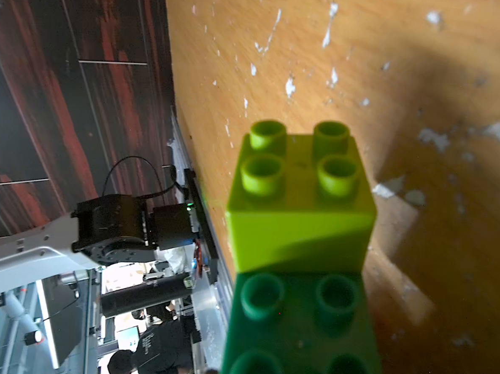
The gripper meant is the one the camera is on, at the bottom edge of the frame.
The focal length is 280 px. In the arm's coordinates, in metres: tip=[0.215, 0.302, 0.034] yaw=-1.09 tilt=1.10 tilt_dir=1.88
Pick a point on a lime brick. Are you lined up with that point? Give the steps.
Lime brick: at (300, 206)
Spot straight below the gripper: (362, 342)
Offset right in the image: about 0.011 m, ignoring height (the point only appears left of the landing spot because of the viewpoint)
Offset up in the image: about 0.058 m
Image right, in the arm's axes = (cos(yaw), sin(yaw)) = (cos(-1.09), sin(-1.09)) = (0.462, -0.887)
Image up, in the arm's axes = (-sin(yaw), cos(yaw)) = (0.887, 0.462)
Move = offset right * image right + offset up * image up = 0.011 * (0.462, -0.887) + 0.058 * (0.887, 0.462) = (0.057, 0.017) m
Target = tip + move = (0.215, 0.302) + (0.057, 0.017) = (0.272, 0.319) m
Distance to move = sqrt(0.057^2 + 0.017^2) = 0.059 m
Lined up (within 0.02 m)? 0.059 >= 0.02, so no
